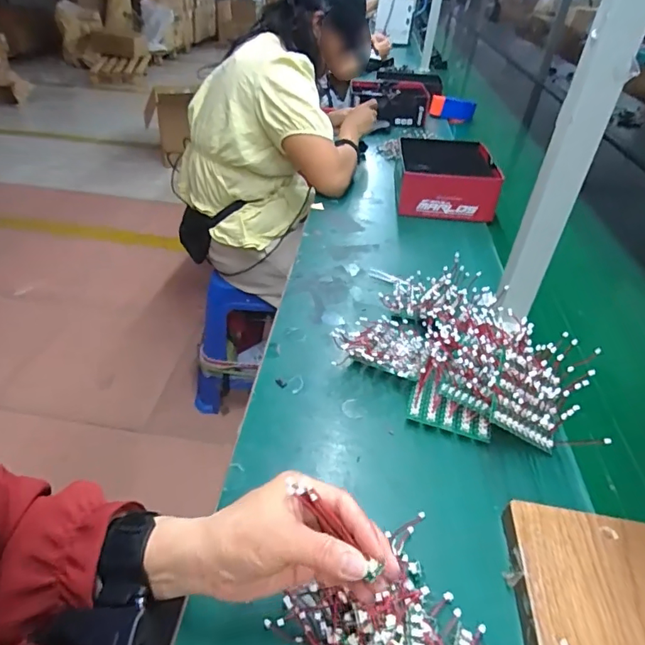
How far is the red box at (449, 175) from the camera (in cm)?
102.4
